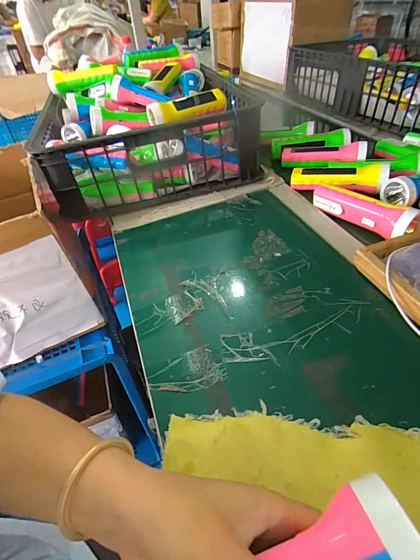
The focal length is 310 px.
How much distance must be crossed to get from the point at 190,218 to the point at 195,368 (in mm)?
294

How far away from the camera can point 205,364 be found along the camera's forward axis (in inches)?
13.21

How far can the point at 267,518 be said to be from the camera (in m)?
0.163

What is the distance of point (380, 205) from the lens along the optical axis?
455mm

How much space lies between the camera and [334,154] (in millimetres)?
617

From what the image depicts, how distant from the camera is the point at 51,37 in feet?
4.843

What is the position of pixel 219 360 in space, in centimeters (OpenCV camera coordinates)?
(1.0, 8.6, 33.7)

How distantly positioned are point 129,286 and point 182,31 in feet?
7.778

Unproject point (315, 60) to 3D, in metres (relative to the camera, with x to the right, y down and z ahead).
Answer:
(0.299, -0.620, 0.885)

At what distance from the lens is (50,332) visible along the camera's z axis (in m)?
0.572

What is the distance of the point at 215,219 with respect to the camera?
53.6 centimetres

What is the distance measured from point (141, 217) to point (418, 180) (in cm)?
46.3

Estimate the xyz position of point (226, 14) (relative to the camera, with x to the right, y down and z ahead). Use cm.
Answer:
(6.1, -98.2, 115.6)

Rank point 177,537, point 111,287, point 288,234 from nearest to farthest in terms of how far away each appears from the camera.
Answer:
point 177,537
point 288,234
point 111,287

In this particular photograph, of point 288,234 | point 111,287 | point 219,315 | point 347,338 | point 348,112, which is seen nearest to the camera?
point 347,338

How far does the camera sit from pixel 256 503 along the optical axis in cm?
16.5

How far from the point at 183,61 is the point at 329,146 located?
0.451 meters

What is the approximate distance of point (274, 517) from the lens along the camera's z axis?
16.4 cm

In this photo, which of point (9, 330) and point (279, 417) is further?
point (9, 330)

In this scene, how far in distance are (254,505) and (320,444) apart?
125 millimetres

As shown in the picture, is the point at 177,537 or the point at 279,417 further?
the point at 279,417

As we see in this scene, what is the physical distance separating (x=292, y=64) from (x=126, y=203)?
2.495ft

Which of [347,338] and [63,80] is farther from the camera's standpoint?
[63,80]
